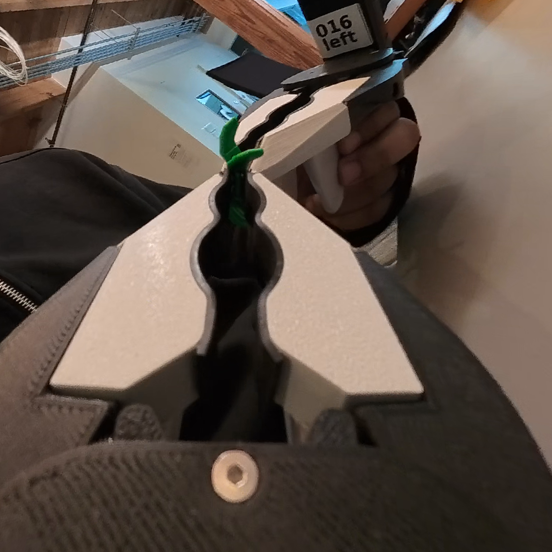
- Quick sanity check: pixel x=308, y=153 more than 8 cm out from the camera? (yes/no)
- yes
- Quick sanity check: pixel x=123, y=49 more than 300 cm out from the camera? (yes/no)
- yes
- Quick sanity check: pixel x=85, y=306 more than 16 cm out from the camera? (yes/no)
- no
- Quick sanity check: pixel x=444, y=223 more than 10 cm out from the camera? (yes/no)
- yes
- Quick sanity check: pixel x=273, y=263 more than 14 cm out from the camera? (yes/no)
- no
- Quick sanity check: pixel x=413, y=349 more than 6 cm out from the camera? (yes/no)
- yes
